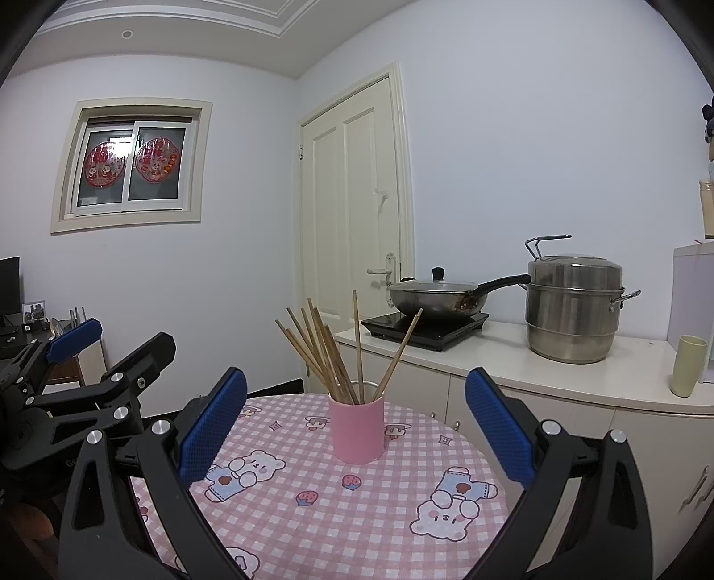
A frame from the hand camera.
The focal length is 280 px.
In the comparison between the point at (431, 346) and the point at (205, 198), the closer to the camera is the point at (431, 346).
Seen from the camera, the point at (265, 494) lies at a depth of 0.3 m.
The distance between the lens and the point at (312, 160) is 1.7 m.
